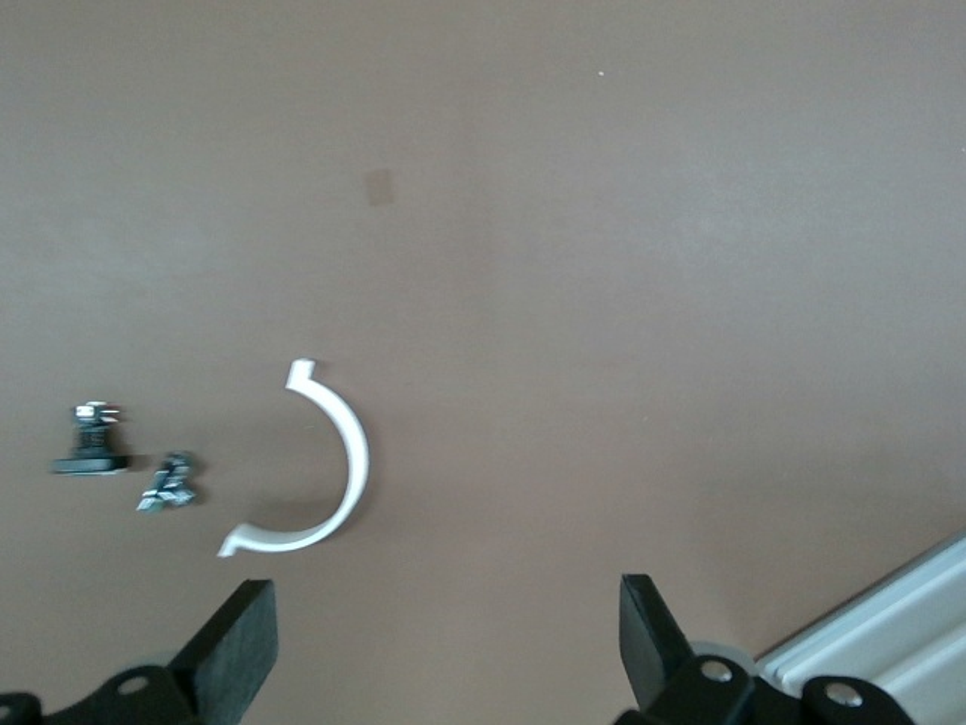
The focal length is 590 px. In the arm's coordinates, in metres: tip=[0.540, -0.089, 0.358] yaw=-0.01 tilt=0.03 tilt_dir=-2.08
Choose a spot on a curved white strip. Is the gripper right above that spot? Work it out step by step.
Curved white strip: at (249, 536)
Going straight down, the gripper lands at: (482, 390)
Gap right in the picture ~ -0.218 m
Gap up in the picture ~ -0.131 m
Picture right, in the arm's axes = (cos(yaw), sin(yaw)) = (cos(-0.01), sin(-0.01)) = (1.000, -0.010)
Picture up, in the arm's axes = (-sin(yaw), cos(yaw)) = (0.010, 1.000)
Move = gap right * picture right + gap up * picture up = -0.218 * (1.000, -0.010) + (-0.131) * (0.010, 1.000) = (-0.219, -0.129) m
Goal = tip + move = (0.540, -0.089) + (-0.219, -0.129) = (0.321, -0.218) m
Distance to move = sqrt((-0.219)**2 + (-0.129)**2) = 0.254 m
Lined up (within 0.02 m)? 0.254 >= 0.02, so no
